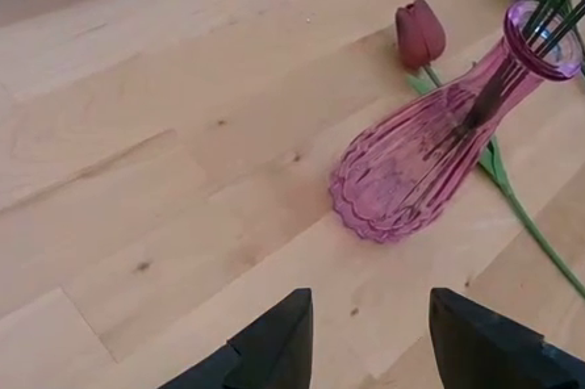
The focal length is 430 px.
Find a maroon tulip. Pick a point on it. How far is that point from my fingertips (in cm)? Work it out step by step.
Where the fingertips would meet: pixel (371, 314), depth ≈ 11.0 cm
Maroon tulip: pixel (421, 32), depth ≈ 31.8 cm
Ahead = object depth − fingertip depth = 31.8 − 11.0 = 20.8 cm
Right of the fingertips ≈ 5.7 cm
Down from the fingertips ≈ -17.5 cm
Distance = √(ahead² + right² + down²) = √(20.8² + 5.7² + (-17.5)²) = 27.8 cm
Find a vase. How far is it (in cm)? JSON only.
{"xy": [409, 159], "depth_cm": 22.2}
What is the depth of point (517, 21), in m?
0.144
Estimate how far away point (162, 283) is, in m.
0.225
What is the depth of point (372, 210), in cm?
25.1
